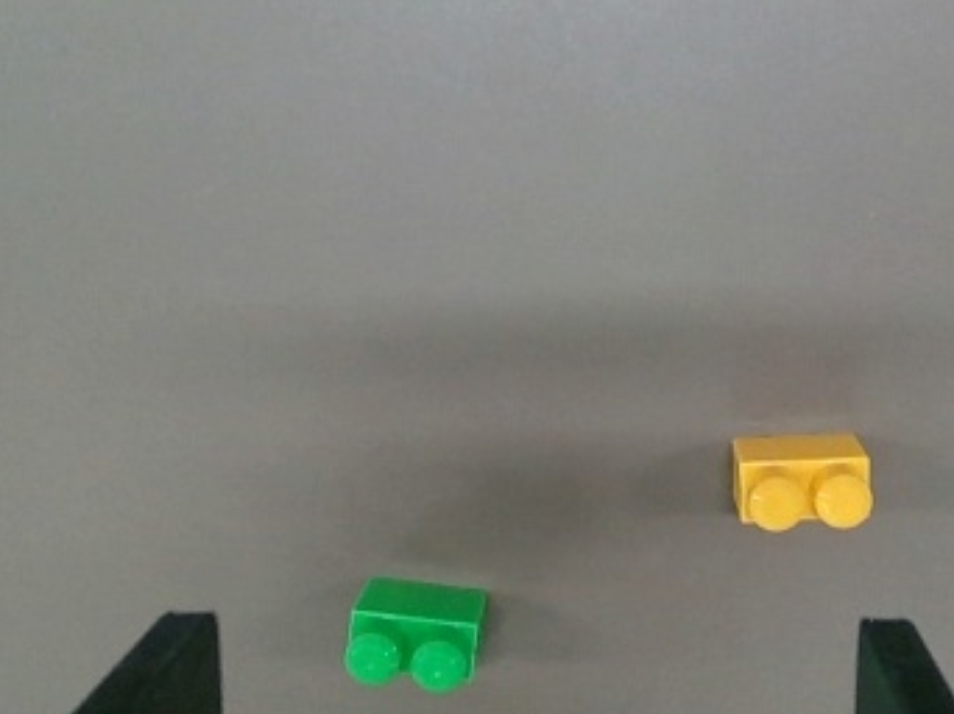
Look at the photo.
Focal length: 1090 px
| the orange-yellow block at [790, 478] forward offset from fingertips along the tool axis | 34.3 centimetres |
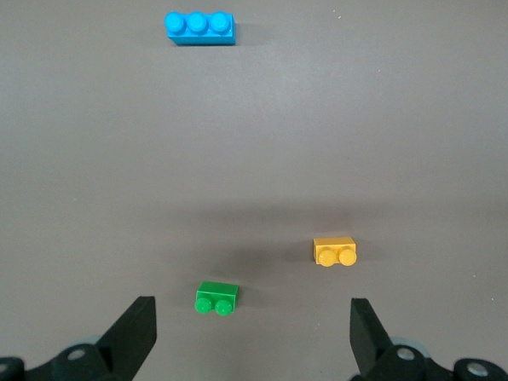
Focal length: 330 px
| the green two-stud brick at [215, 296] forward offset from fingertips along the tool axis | 34.9 centimetres |
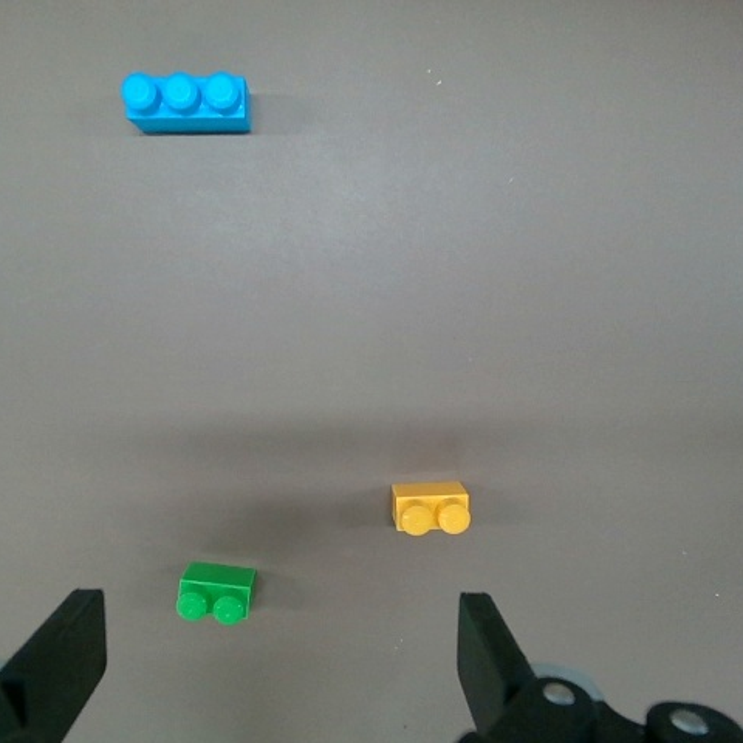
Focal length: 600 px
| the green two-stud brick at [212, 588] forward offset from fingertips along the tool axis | 34.9 centimetres |
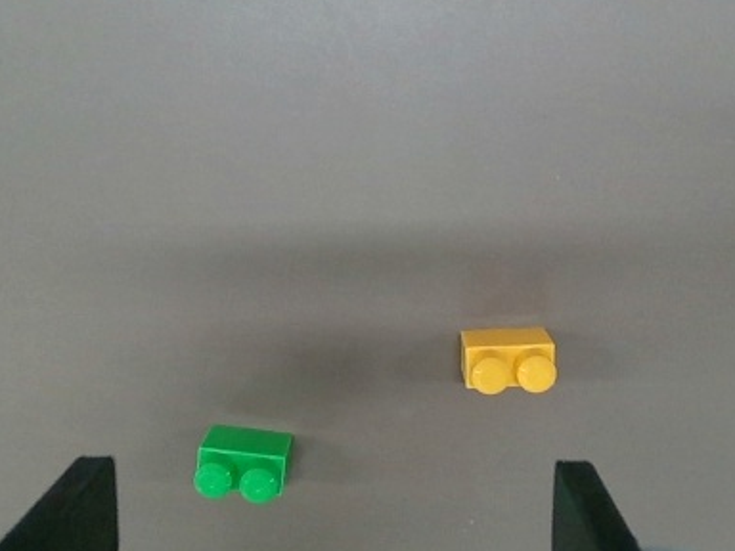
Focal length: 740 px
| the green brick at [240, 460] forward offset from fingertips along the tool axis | 35.1 centimetres |
